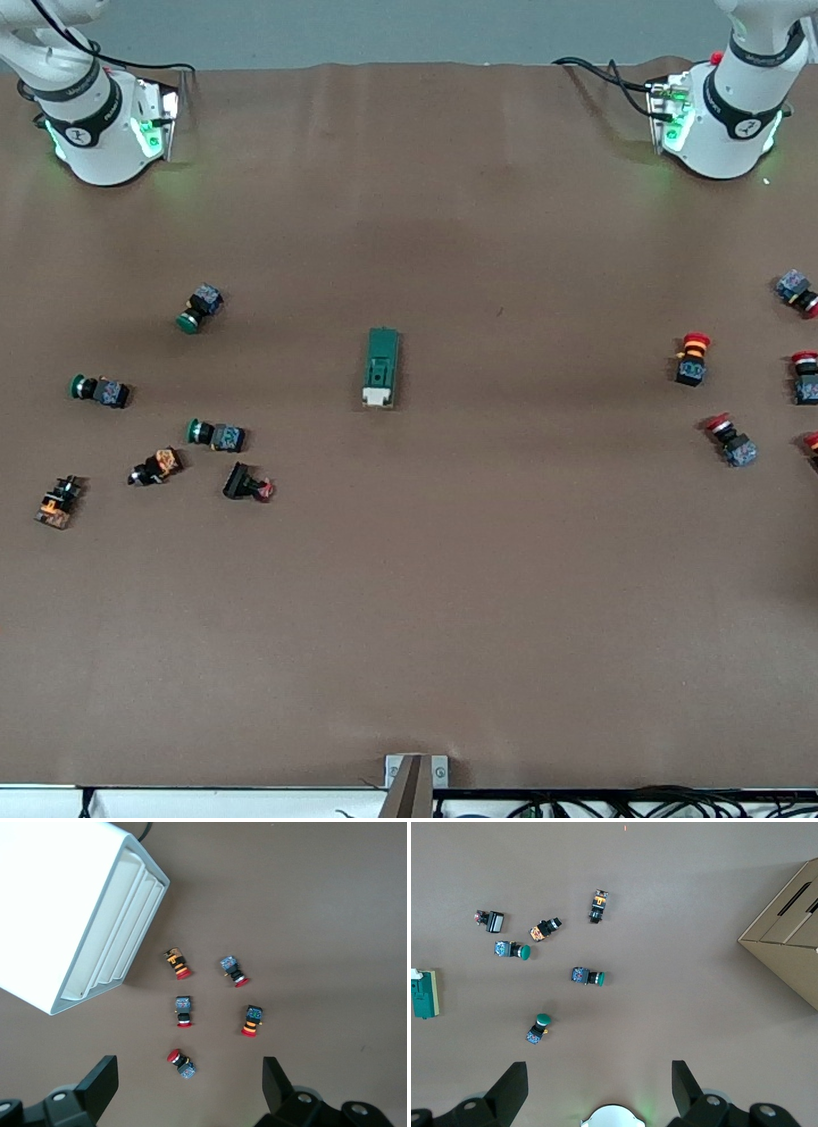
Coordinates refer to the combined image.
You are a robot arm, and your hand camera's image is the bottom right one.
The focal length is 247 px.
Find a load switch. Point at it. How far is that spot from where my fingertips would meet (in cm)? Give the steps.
Where the fingertips would meet: at (599, 1064), depth ~ 16.4 cm
Load switch: at (423, 993), depth ~ 60.9 cm
Ahead = object depth - fingertip depth = 60.9 - 16.4 = 44.5 cm
Right of the fingertips ~ -47.0 cm
Down from the fingertips ~ -1.4 cm
Straight-line distance = sqrt(ahead**2 + right**2 + down**2) = sqrt(44.5**2 + (-47.0)**2 + (-1.4)**2) = 64.7 cm
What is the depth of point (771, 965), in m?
0.601
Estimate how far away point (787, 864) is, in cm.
58.5
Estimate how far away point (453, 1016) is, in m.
0.661
